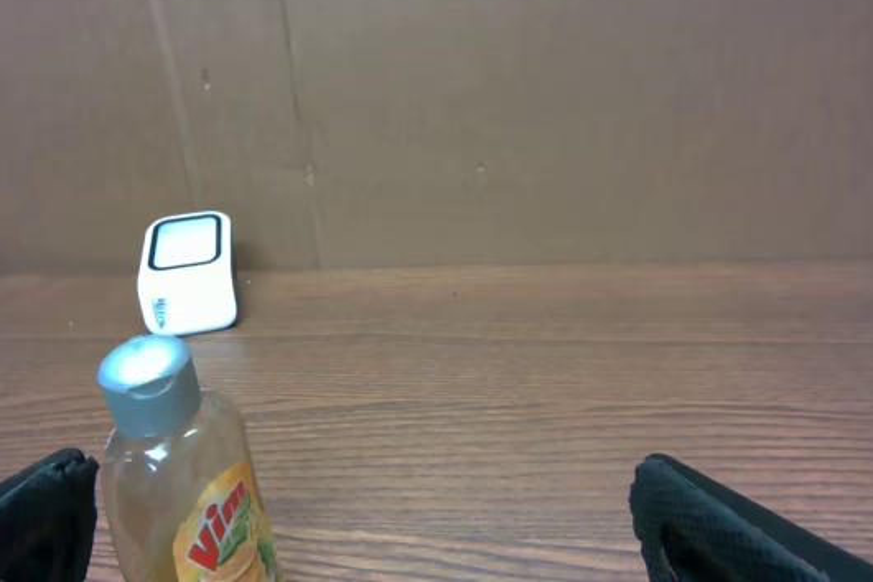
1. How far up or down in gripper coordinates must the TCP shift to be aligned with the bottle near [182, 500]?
3.1 in down
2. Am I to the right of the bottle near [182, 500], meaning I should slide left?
yes
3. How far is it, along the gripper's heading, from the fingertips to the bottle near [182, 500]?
approx. 2.7 in
